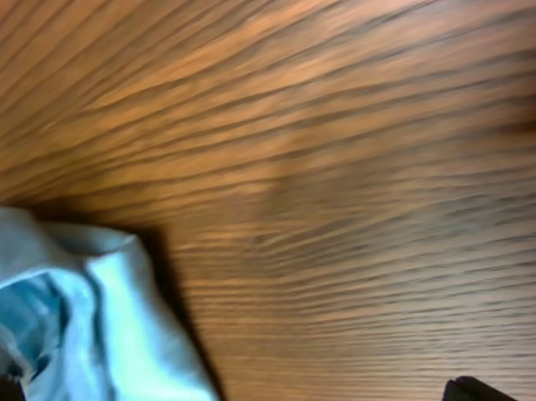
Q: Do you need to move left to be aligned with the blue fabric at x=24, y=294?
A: yes
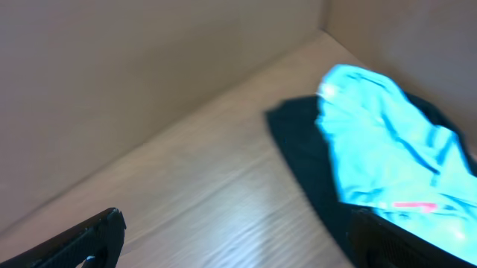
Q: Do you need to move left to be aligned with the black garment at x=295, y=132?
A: no
